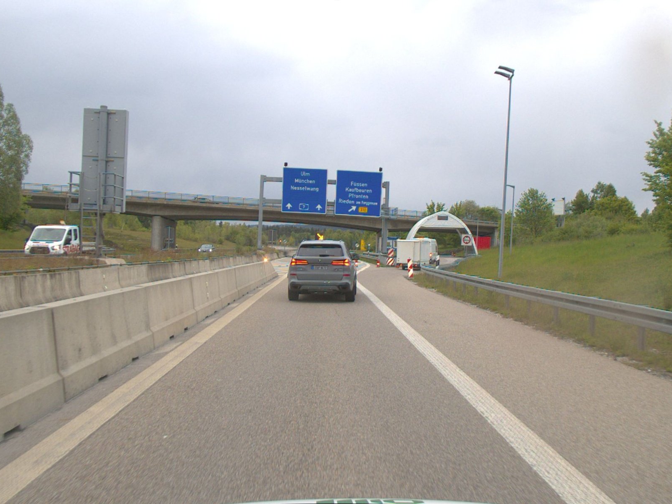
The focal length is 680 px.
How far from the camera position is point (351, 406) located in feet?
21.7

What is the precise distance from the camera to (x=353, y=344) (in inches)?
436

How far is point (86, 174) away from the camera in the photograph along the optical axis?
22335 millimetres

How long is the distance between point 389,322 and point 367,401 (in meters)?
7.66

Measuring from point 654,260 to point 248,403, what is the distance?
81.7ft

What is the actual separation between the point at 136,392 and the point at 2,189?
66.6m

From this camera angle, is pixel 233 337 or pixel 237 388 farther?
pixel 233 337

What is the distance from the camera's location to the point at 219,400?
687 cm

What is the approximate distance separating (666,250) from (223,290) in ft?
70.7

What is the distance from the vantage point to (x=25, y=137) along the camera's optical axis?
69.4 m

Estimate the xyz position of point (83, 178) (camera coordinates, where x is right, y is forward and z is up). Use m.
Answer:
(-8.12, 21.75, 2.24)

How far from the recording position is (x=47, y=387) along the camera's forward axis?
20.0ft

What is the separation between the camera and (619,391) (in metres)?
7.58

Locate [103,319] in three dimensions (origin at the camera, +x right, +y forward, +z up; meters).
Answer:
(-2.70, 7.86, -0.75)

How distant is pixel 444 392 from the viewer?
24.1ft

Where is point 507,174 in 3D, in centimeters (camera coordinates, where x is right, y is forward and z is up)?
(880, 3484, 382)

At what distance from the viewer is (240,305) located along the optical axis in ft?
60.4

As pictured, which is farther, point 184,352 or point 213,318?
point 213,318

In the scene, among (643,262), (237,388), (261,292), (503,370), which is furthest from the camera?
(643,262)

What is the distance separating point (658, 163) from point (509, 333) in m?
19.2

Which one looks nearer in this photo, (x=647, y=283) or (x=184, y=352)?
(x=184, y=352)

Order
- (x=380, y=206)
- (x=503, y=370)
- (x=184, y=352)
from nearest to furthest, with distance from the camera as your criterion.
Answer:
1. (x=503, y=370)
2. (x=184, y=352)
3. (x=380, y=206)

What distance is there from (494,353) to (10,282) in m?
9.85
